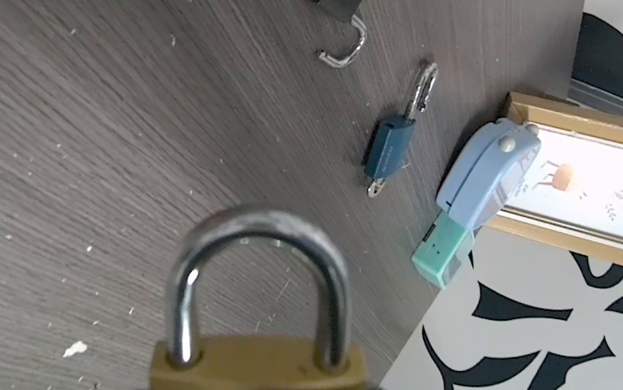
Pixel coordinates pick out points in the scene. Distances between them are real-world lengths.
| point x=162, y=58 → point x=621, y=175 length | 51 centimetres. |
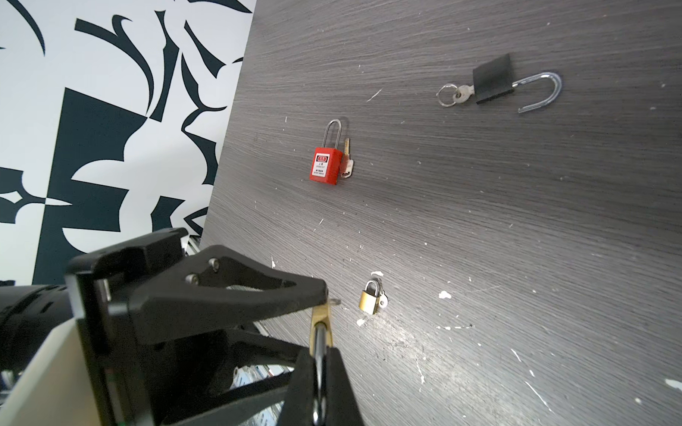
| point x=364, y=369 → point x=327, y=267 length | 12 centimetres. |
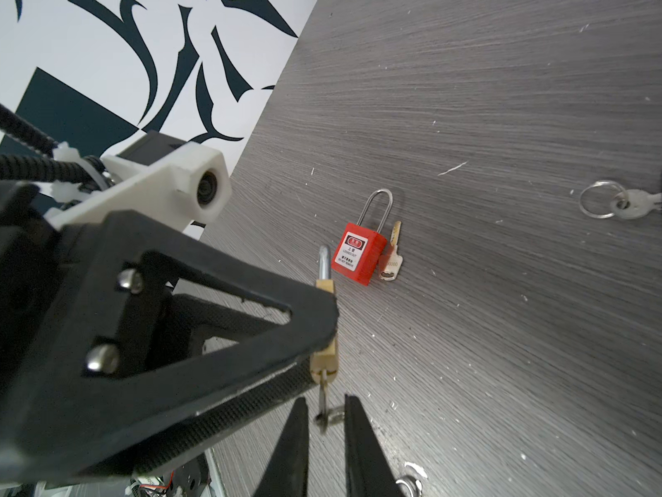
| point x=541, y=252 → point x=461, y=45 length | 21 centimetres. |
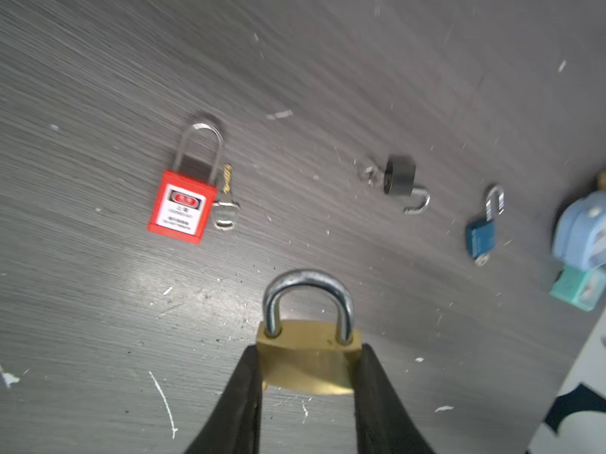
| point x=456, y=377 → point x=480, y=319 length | 9 centimetres. |
